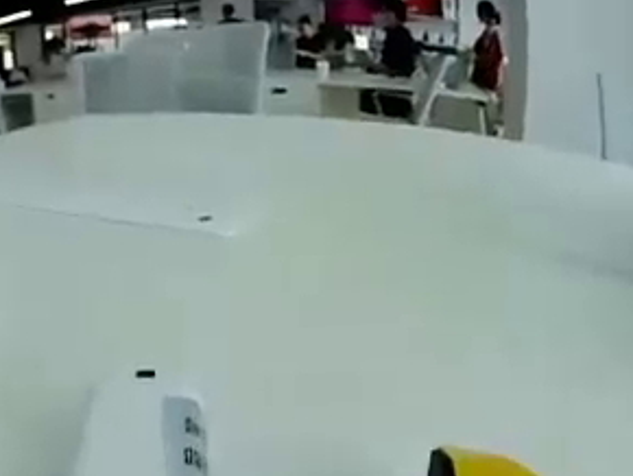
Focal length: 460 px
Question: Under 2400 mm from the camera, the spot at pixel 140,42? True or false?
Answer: true

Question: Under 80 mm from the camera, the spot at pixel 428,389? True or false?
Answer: false

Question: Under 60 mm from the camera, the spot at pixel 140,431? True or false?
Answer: false

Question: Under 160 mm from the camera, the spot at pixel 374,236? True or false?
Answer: false

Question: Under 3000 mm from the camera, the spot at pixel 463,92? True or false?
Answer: true

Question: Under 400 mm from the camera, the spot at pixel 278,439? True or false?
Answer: true

